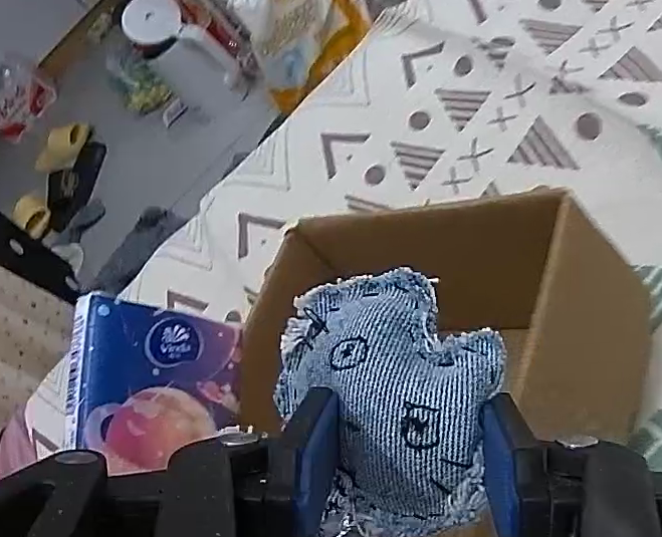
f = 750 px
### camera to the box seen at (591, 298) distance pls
~24.8 cm.

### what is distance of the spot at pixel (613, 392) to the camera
~25.7 cm.

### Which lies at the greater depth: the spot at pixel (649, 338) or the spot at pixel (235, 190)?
The spot at pixel (235, 190).

